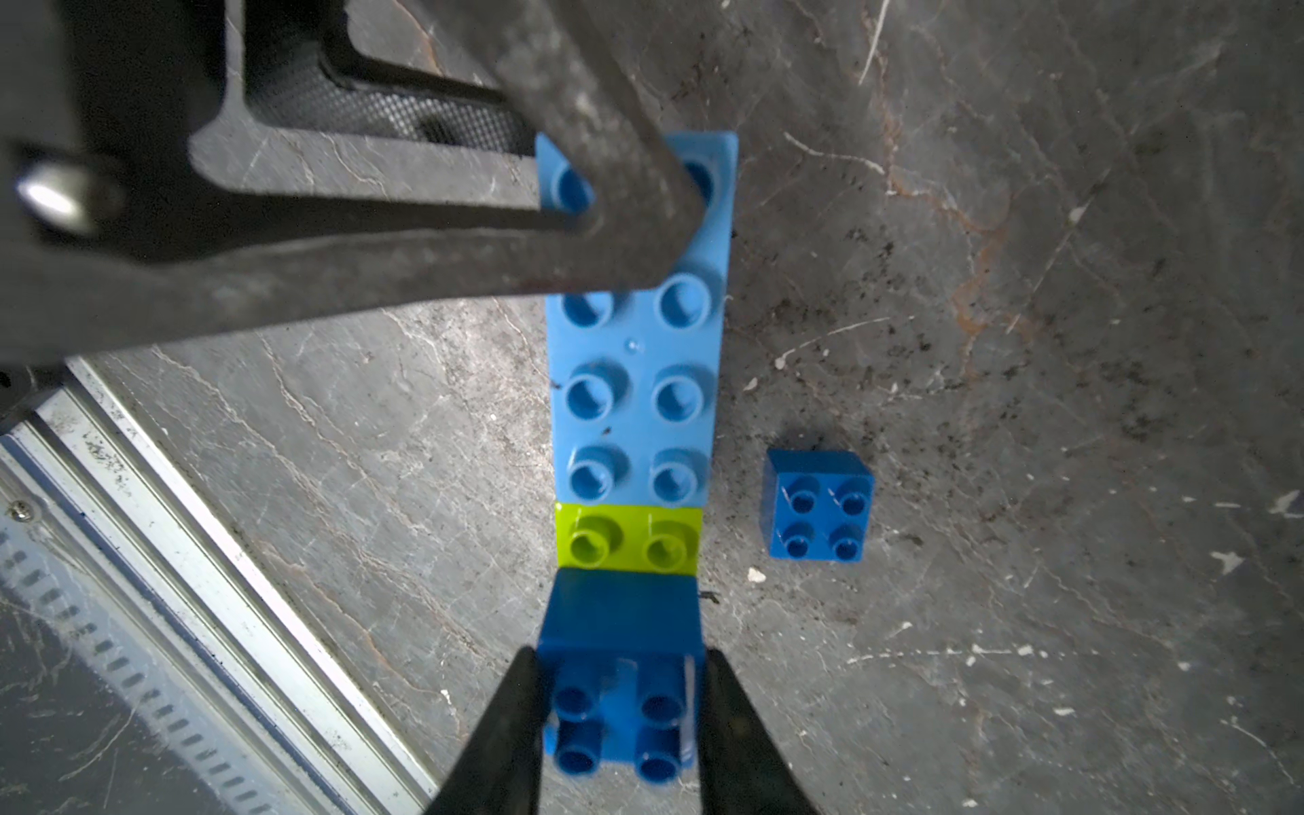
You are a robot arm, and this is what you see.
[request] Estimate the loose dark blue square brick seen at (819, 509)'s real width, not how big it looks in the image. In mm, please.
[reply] About 34 mm, judging by the image.
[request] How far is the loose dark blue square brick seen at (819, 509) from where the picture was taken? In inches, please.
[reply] Somewhere near 6.1 in.
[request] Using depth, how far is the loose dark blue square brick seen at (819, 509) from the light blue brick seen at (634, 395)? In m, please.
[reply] Straight line: 0.098 m.
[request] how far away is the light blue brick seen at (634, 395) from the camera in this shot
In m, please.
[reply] That's 0.088 m.
